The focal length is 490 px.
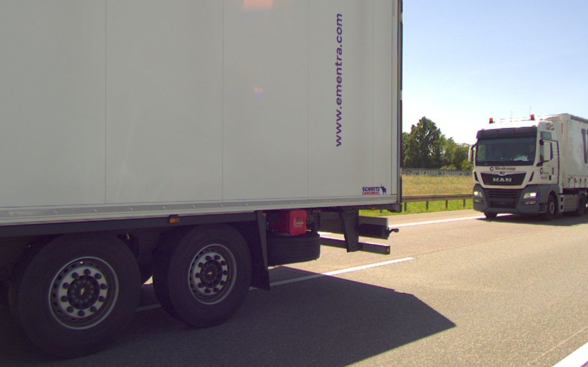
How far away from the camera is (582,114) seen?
820 inches

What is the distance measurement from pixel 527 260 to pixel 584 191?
14.3 m

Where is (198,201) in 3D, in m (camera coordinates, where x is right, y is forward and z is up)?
(-0.92, 4.59, -0.17)

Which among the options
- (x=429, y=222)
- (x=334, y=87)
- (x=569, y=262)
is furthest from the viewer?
(x=429, y=222)

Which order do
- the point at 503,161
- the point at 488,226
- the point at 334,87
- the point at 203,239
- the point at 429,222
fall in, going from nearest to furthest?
the point at 203,239, the point at 334,87, the point at 488,226, the point at 429,222, the point at 503,161

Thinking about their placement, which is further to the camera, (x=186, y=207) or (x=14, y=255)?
(x=14, y=255)

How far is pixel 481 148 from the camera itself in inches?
782

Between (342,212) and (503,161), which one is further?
(503,161)

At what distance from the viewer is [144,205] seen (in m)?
4.19

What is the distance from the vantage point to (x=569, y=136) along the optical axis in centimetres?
2006

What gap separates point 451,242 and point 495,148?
34.2 ft

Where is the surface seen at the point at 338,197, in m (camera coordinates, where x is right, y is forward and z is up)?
(0.52, 5.97, -0.17)

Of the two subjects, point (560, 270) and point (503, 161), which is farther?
point (503, 161)

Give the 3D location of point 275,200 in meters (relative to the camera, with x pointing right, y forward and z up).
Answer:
(-0.21, 5.25, -0.18)

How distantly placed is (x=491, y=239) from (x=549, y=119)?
28.8 ft

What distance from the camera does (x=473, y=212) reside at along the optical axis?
2213cm

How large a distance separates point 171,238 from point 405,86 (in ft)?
12.8

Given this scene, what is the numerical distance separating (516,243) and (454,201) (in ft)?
62.9

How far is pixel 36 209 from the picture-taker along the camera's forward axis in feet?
11.7

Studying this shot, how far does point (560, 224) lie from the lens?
16526 millimetres

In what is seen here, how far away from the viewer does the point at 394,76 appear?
22.2 ft

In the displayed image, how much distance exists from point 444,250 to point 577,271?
8.20 feet

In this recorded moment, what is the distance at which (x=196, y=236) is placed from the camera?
16.3ft
